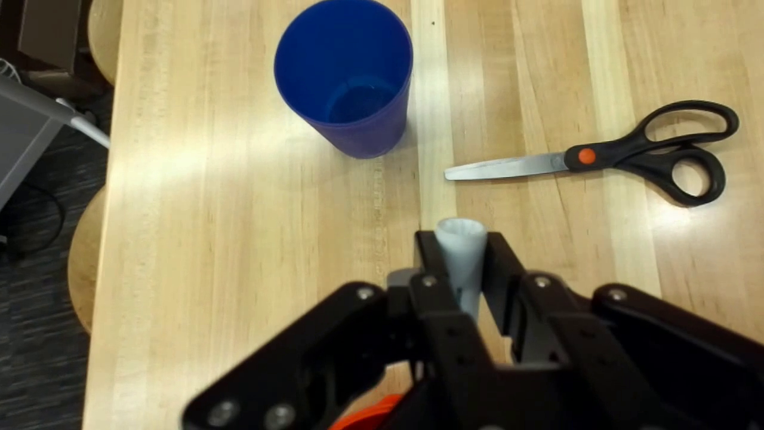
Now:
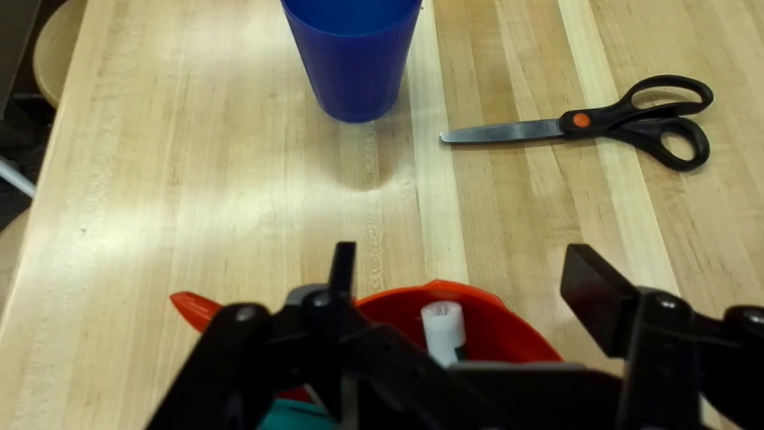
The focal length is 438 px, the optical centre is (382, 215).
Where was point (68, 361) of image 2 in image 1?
[144, 374]
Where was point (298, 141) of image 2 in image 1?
[312, 180]
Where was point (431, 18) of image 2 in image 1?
[441, 35]
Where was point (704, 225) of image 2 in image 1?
[705, 265]
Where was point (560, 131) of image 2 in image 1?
[564, 166]
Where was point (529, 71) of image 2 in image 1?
[541, 93]
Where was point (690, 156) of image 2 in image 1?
[701, 191]
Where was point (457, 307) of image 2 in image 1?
hidden
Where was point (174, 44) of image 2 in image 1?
[198, 78]
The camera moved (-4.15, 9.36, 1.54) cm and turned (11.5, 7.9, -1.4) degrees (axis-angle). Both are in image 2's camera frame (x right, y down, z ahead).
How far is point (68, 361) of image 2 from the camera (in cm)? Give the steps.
In image 1: (144, 374)
Lens distortion: small
With the camera's turn undone = (144, 374) rotated by (-11.5, -7.9, 1.4) degrees = (21, 497)
Disparity in y = 497 - 361 = 136 px
Pixels from centre = 497 - 215 = 282 px
Depth = (focal length * move down - pixels from centre * move ahead) / disparity = (438 * 9.36 - 282 * 1.54) / 136 = (4099.68 - 434.28) / 136 = 3665.4 / 136 = 27.0 cm
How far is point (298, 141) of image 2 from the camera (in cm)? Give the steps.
In image 1: (312, 180)
Lens distortion: small
With the camera's turn undone = (312, 180) rotated by (-11.5, -7.9, 1.4) degrees = (247, 266)
Disparity in y = 266 - 141 = 125 px
Pixels from centre = 266 - 215 = 51 px
Depth = (focal length * move down - pixels from centre * move ahead) / disparity = (438 * 9.36 - 51 * 1.54) / 125 = (4099.68 - 78.54) / 125 = 4021.14 / 125 = 32.2 cm
